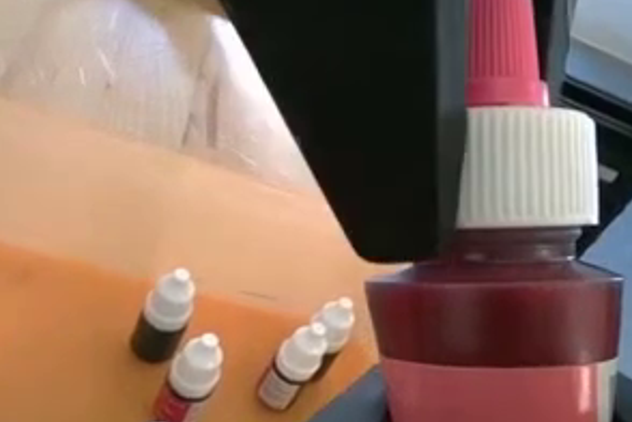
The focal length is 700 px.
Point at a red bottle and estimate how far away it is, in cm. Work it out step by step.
Pixel: (497, 317)
Edges: (368, 284), (620, 287)
Apparent span = √((620 − 368)² + (287 − 284)²) = 252 px
Physical span ≈ 3.0 cm
Depth = focal length × physical span ÷ apparent span = 700 × 3.0 ÷ 252 = 8.3 cm
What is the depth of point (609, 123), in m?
0.650
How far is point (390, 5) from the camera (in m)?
0.076
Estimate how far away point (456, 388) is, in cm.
8.1
